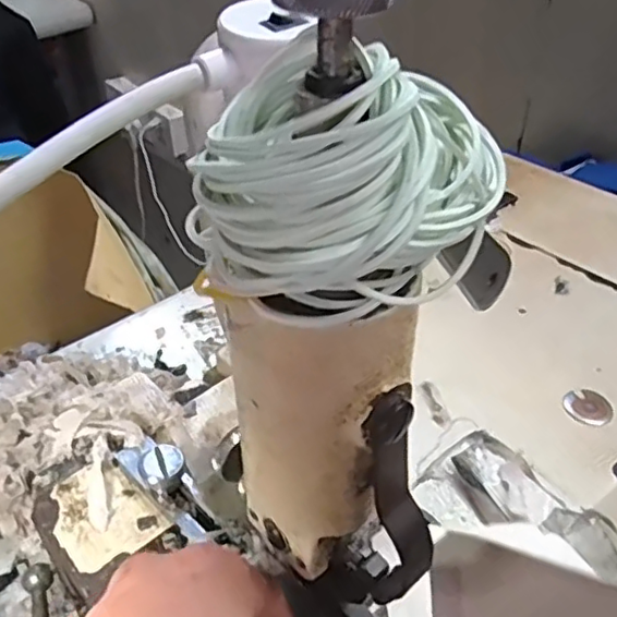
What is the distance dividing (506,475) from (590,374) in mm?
92

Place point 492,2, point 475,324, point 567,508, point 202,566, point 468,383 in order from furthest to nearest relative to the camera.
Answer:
point 492,2 → point 475,324 → point 468,383 → point 567,508 → point 202,566

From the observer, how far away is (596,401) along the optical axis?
344 millimetres

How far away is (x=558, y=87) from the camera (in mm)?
691

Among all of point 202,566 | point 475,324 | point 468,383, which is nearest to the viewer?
point 202,566

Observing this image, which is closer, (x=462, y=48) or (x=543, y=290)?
(x=543, y=290)

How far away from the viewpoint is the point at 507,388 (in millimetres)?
351

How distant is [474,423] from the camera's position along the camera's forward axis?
33.3cm

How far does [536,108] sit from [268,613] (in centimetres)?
65.2

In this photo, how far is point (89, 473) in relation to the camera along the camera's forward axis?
12.16 inches

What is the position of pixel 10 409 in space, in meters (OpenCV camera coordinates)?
(-0.218, 0.074, 0.478)

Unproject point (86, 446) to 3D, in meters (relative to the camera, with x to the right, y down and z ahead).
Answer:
(-0.109, 0.068, 0.323)

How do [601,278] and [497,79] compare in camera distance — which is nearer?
[601,278]

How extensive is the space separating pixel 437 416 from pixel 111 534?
16.6 centimetres

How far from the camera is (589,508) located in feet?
0.974

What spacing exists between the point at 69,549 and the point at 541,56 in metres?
0.647

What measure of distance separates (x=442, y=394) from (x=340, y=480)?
0.571 ft

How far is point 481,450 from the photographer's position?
0.320 m

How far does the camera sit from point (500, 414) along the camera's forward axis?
337 millimetres

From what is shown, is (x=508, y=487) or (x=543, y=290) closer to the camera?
(x=508, y=487)

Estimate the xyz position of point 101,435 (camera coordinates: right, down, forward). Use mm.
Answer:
(-101, 62, 320)

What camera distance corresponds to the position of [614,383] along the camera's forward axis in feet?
1.165

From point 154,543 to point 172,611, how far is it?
111 mm
